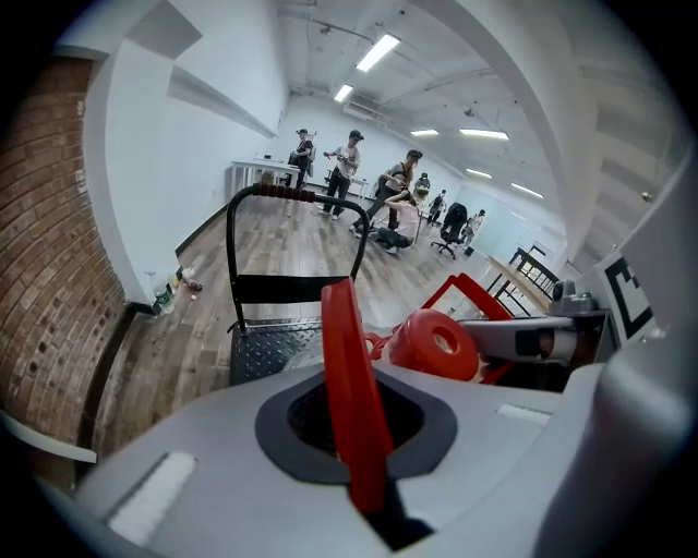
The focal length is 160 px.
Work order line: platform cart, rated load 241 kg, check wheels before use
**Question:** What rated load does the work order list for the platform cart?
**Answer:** The work order lists a rated load of 241 kg.

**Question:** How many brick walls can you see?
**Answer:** just one

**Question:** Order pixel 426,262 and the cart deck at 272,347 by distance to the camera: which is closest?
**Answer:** cart deck at 272,347

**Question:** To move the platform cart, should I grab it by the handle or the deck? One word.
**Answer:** Handle

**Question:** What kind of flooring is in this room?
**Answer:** wood-look planks

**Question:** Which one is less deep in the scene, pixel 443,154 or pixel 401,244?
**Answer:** pixel 401,244

